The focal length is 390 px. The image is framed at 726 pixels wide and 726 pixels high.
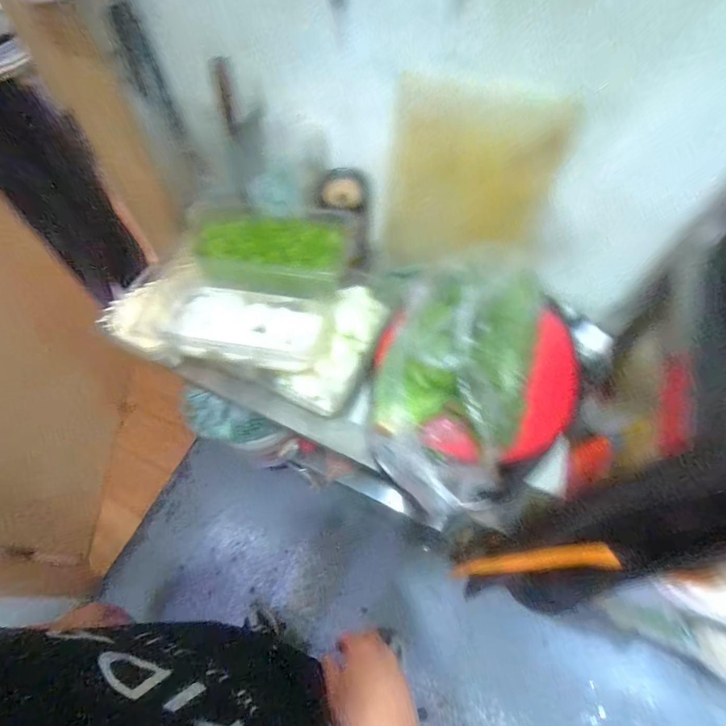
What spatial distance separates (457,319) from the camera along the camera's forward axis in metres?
0.559

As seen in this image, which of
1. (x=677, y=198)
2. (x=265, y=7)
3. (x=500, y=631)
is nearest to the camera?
(x=677, y=198)

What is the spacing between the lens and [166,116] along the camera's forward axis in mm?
1162

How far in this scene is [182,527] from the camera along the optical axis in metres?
1.444

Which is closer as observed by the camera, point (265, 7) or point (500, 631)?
point (265, 7)

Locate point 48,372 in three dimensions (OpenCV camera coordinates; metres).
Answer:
(-1.250, 0.044, 1.514)

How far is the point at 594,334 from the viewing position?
819 millimetres

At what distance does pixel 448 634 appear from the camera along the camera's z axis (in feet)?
4.089

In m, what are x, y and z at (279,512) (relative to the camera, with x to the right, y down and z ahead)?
(-0.315, 0.567, 1.445)

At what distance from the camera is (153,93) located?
107.1cm

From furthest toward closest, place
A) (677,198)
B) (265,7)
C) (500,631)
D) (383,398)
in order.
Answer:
1. (500,631)
2. (265,7)
3. (677,198)
4. (383,398)

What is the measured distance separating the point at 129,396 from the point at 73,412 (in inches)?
8.07

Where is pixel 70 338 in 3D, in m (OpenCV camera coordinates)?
(-1.186, -0.095, 1.556)

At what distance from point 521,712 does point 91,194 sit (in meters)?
2.223

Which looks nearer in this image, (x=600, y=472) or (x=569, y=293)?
(x=600, y=472)

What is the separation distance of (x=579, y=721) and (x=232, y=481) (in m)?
1.357

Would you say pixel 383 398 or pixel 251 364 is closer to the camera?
pixel 383 398

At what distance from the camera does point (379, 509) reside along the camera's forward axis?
135.2 cm

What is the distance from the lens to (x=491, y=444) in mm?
528

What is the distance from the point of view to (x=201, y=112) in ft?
3.613

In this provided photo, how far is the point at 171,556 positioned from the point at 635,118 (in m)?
1.739

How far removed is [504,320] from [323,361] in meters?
0.318

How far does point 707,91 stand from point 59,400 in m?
1.989
